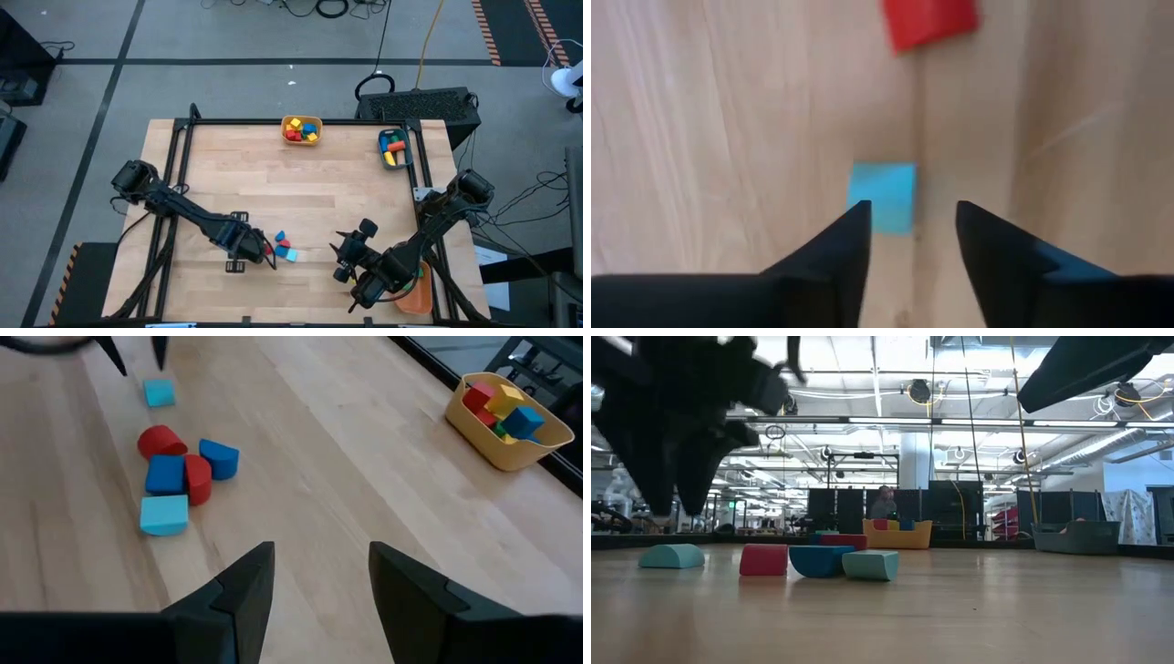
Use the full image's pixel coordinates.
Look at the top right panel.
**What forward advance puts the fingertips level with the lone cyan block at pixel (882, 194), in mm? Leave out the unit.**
28

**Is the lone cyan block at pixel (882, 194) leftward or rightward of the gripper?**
left

